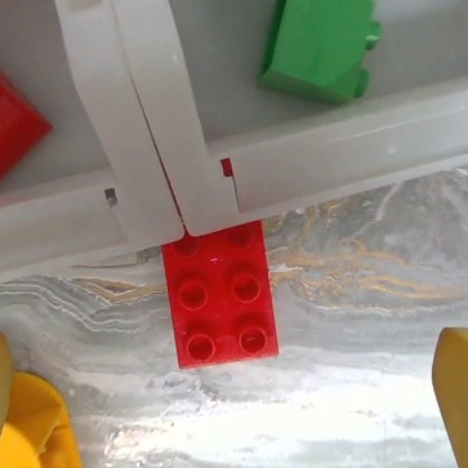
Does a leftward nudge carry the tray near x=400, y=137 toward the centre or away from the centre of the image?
Toward the centre.
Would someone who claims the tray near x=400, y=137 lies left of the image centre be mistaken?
Yes.
